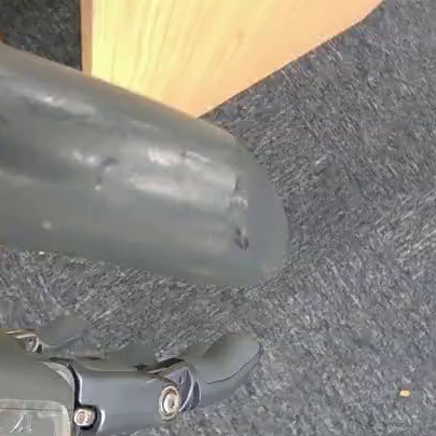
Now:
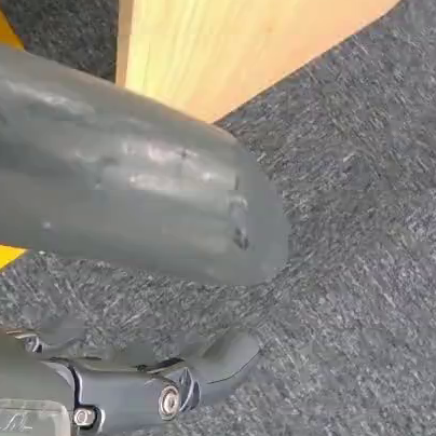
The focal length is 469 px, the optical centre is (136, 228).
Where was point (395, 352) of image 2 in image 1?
[360, 352]
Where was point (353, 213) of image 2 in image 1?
[323, 215]
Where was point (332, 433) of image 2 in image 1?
[297, 430]
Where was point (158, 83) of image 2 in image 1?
[126, 84]
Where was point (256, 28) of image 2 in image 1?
[225, 32]
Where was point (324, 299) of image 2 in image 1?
[293, 299]
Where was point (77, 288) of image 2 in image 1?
[49, 283]
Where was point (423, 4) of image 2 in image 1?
[398, 13]
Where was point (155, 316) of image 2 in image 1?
[127, 313]
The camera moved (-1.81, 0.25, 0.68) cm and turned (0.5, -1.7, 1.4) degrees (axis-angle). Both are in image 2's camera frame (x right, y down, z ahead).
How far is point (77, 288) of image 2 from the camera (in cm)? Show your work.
Same point in image 1: (49, 283)
Lens distortion: small
Without the rotation = (49, 283) rotated by (-0.5, 1.7, -1.4) degrees = (65, 289)
Disparity in x = 65 - 77 = -12 px
Pixels from centre = 65 - 136 = -71 px
Depth = (focal length · move right - pixels from centre · move ahead) / disparity = (469 · (-1.81) - (-71) · 0.68) / (-12) = (-848.89 - (-48.28)) / (-12) = -800.61 / (-12) = 66.7 cm
